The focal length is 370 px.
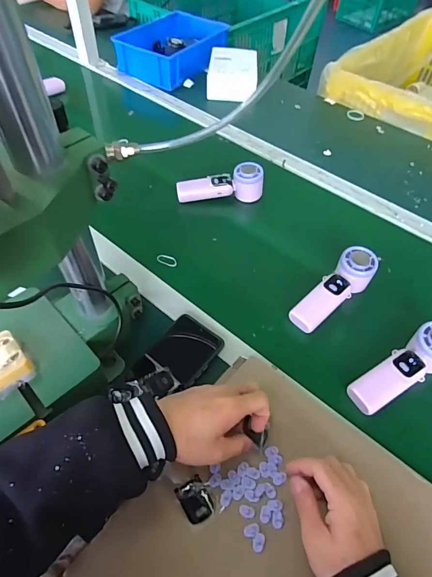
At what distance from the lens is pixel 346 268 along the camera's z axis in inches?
22.30

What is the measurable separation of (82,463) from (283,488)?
0.730 feet

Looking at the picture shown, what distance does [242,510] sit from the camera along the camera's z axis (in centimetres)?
39.4

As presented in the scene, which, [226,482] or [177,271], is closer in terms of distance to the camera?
[226,482]

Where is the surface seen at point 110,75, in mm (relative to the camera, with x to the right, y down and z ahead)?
(-294, -590, 1027)

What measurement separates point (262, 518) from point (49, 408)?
0.850 feet

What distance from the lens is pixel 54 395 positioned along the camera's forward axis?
1.351 feet

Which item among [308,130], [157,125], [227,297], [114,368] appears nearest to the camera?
[114,368]

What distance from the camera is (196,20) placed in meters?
1.074

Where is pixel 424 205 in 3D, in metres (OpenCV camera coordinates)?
(0.412, -0.163, 0.729)

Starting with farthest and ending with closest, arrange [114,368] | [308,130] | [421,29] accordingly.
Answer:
[421,29] > [308,130] > [114,368]

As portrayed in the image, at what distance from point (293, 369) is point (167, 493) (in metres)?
0.229

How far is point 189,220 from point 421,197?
0.468 meters

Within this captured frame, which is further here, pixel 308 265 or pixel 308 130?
pixel 308 130

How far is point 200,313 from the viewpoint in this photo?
1.809 feet

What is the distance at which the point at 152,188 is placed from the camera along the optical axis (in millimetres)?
732

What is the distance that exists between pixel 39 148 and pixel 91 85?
3.092 ft

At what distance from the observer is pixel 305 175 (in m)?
0.773

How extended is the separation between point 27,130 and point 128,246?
0.344 metres

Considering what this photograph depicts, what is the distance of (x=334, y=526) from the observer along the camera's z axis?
1.118 ft

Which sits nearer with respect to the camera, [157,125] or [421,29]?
[157,125]

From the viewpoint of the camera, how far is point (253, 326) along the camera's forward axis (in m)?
0.551

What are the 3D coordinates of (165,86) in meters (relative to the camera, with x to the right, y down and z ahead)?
(-0.129, -0.517, 0.948)
